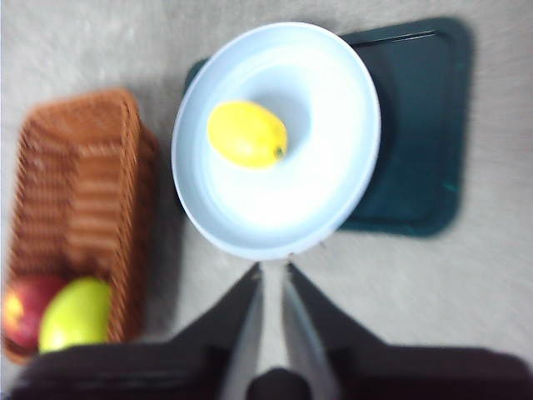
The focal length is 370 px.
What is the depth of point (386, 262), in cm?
28.8
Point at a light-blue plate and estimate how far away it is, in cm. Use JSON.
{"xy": [316, 167], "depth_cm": 30.9}
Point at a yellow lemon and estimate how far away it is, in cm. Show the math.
Location: (246, 134)
Edge pixels: (207, 135), (286, 135)
Apparent size = 286 − 207 = 79 px
True size ≈ 6.6 cm
Depth = focal length × true size / apparent size = 370 × 6.6 / 79 = 30.9 cm
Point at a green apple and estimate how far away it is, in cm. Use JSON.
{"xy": [74, 317], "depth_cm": 33.8}
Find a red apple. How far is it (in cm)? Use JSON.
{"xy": [22, 307], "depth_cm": 37.3}
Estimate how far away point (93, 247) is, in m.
0.432
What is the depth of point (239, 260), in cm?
35.1
